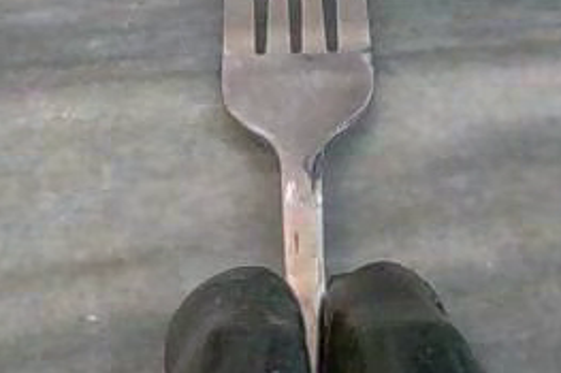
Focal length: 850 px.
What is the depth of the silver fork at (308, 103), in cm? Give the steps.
Real span: about 2.2 cm
Edges: (225, 103), (367, 103)
Span in the image = 367 - 225 = 142 px
Depth = focal length * real span / span in the image = 850 * 2.2 / 142 = 13.2 cm
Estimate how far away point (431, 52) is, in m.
0.14
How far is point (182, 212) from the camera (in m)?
0.12
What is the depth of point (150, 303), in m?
0.12
